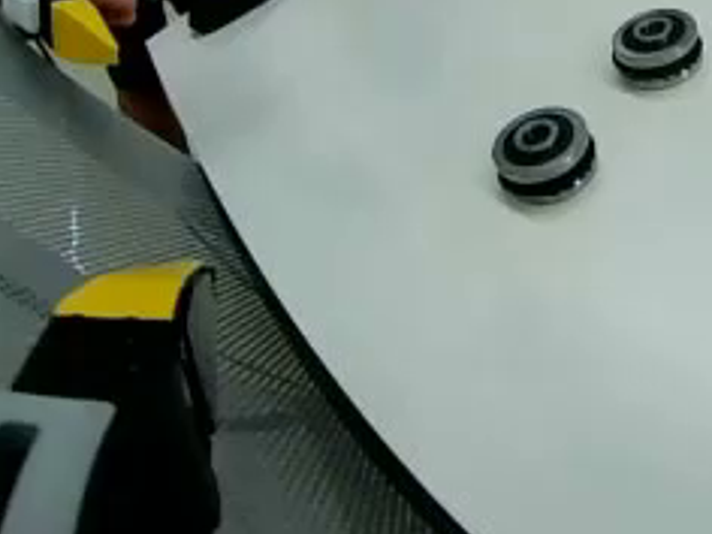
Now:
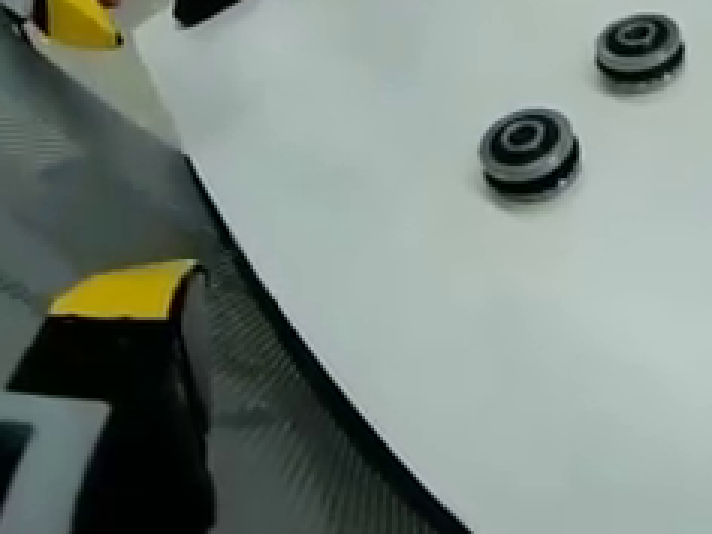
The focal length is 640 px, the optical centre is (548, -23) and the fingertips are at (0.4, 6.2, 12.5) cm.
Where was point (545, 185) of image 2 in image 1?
[561, 185]
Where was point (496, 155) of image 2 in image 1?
[509, 156]
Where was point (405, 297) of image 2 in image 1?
[416, 303]
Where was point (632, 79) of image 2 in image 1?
[648, 76]
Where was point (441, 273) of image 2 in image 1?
[453, 278]
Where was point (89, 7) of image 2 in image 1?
[92, 22]
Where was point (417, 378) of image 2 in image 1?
[427, 388]
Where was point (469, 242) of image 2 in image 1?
[480, 245]
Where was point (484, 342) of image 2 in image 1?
[496, 351]
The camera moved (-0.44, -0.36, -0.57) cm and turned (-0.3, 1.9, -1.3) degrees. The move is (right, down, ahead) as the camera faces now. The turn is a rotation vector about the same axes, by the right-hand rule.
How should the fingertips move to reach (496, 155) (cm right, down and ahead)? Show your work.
Match in image 1: (509, 156)
Lens distortion: small
Without the rotation = (509, 156) rotated by (0.3, -1.9, 1.3) degrees = (484, 152)
Shift in x = 484 - 496 = -12 px
Pixels from centre = 484 - 548 = -64 px
Depth = (focal length · move right - pixels from centre · move ahead) / shift = (640 · (-0.44) - (-64) · (-0.57)) / (-12) = (-281.6 - 36.48) / (-12) = -318.08 / (-12) = 26.5 cm
Right of the camera ≈ -2.2 cm
Down from the camera ≈ 7.6 cm
Offset = (right, down, depth) - fingertips = (-2.2, 7.6, 26.5) - (0.4, 6.2, 12.5) = (-2.6, 1.4, 14.0) cm
Between the fingers? no
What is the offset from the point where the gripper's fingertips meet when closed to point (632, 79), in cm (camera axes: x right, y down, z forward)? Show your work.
Match in image 1: (648, 76)
Lens distortion: small
Without the rotation = (648, 76) rotated by (0.3, -1.9, 1.3) degrees = (624, 74)
Shift in x = 624 - 632 = -8 px, too small to triangulate
Depth ≈ 29.8 cm
Right of the camera = (x - centre x) · depth / focal length = (632 - 548) · 29.8 / 640 = 3.9 cm
Down from the camera = (y - centre y) · depth / focal length = (79 - (-23)) · 29.8 / 640 = 4.7 cm
Offset = (right, down, depth) - fingertips = (3.9, 4.7, 29.8) - (0.4, 6.2, 12.5) = (3.5, -1.5, 17.3) cm
Between the fingers? no
